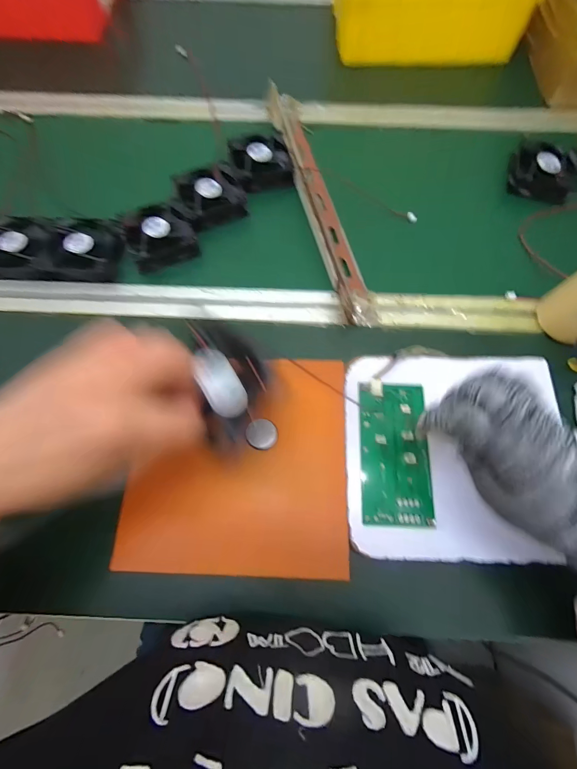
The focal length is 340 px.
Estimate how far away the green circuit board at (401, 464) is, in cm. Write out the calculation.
Edge pixels: (394, 384), (398, 527)
Actual span ≈ 13.6 cm
Span in the image = sqrt((398 - 394)^2 + (527 - 384)^2) = 143 px
Distance = focal length * actual span / span in the image = 340 * 13.6 / 143 = 32.3 cm
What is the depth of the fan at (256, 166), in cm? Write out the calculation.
Edge pixels: (231, 162), (291, 162)
Actual span ≈ 8.1 cm
Span in the image = 291 - 231 = 60 px
Distance = focal length * actual span / span in the image = 340 * 8.1 / 60 = 45.9 cm
